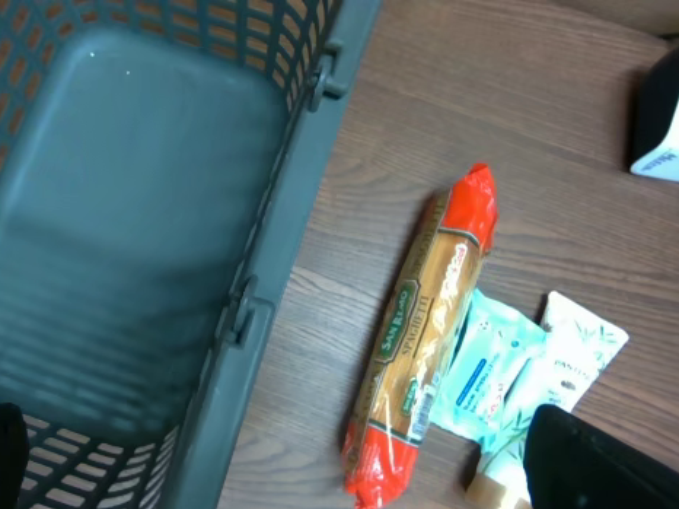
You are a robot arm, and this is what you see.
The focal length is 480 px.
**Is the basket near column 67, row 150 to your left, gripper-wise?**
Yes.

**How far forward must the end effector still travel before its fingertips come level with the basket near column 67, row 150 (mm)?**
372mm.

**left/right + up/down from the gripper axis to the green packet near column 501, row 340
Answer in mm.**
209mm right / 176mm down.

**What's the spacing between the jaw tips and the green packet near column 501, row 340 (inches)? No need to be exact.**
15in.

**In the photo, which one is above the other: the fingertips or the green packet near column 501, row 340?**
The green packet near column 501, row 340.

